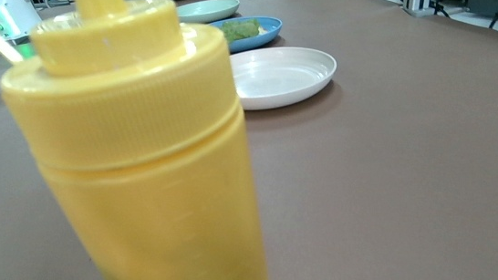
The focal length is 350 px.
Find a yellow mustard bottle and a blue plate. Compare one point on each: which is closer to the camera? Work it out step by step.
Yellow mustard bottle: pixel (127, 110), depth ≈ 7.6 cm
Blue plate: pixel (254, 42), depth ≈ 64.4 cm
Comparison: 7.6 < 64.4
Closer: yellow mustard bottle
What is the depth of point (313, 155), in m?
0.342
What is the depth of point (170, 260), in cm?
10.3
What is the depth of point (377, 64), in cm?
51.9
